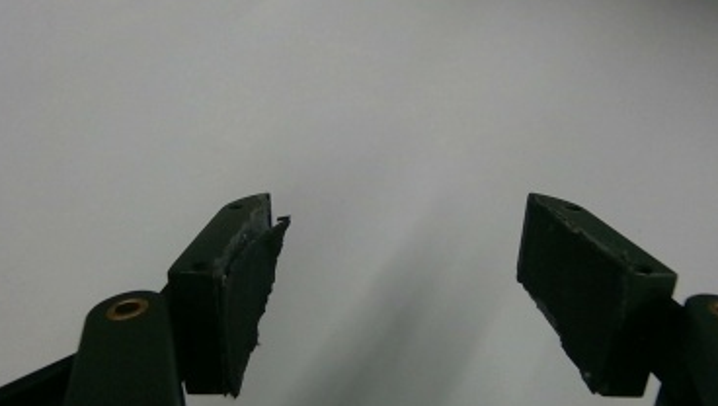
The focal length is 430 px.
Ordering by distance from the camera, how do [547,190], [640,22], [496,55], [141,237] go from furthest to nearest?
1. [640,22]
2. [496,55]
3. [547,190]
4. [141,237]

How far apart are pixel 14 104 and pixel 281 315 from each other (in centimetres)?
18.2

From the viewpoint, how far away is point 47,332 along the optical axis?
160 millimetres

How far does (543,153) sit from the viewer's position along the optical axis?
0.21 meters

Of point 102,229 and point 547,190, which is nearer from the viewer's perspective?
point 102,229

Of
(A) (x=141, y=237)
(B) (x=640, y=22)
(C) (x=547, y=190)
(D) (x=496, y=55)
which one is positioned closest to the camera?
(A) (x=141, y=237)

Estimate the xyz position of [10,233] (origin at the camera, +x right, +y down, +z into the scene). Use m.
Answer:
(-0.148, 0.013, 0.180)

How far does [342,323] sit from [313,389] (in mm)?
26

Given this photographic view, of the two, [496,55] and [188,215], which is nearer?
[188,215]

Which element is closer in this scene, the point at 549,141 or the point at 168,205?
the point at 168,205

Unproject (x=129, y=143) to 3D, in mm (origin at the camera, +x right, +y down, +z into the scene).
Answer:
(-112, -29, 207)

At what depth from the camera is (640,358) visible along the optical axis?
72mm

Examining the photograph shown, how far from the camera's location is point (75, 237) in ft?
0.59

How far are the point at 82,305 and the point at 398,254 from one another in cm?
12.8

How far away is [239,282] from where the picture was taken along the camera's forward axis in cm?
7.7

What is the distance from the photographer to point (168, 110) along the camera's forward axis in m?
0.22

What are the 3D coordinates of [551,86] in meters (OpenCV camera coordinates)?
(0.110, -0.066, 0.240)

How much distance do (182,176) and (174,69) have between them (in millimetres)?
74

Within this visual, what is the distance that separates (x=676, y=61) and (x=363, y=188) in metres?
0.22

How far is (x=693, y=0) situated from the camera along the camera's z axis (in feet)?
0.95

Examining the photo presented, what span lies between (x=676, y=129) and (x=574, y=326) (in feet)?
0.68

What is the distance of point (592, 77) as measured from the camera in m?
0.25

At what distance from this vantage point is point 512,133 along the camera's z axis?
0.22 metres
